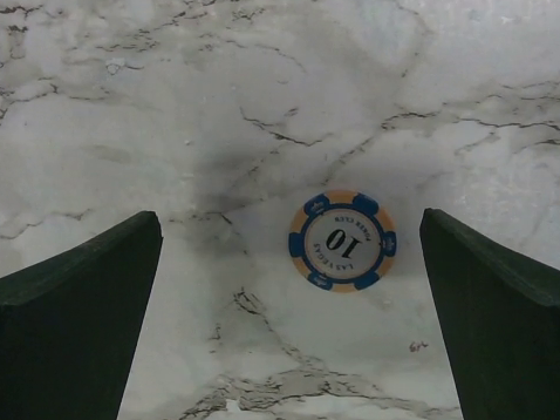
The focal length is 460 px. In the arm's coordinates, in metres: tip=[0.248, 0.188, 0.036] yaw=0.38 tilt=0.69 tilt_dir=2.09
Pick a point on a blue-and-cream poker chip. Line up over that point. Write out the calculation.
Blue-and-cream poker chip: at (343, 237)
Going straight down, the gripper lands at: (298, 202)
Offset right in the image ≈ 0.016 m
Offset up in the image ≈ -0.013 m
Image right, in the arm's axes = (cos(yaw), sin(yaw)) = (cos(0.38), sin(0.38)) = (0.929, 0.371)
Image up, in the arm's axes = (-sin(yaw), cos(yaw)) = (-0.371, 0.929)
Move = offset right × image right + offset up × image up = 0.016 × (0.929, 0.371) + (-0.013) × (-0.371, 0.929) = (0.020, -0.006) m
Target = tip + move = (0.248, 0.188) + (0.020, -0.006) = (0.268, 0.182) m
Length of the move = √(0.020² + (-0.006)²) = 0.021 m
Lined up to begin with (within 0.02 m)? 0.021 ≥ 0.02, so no
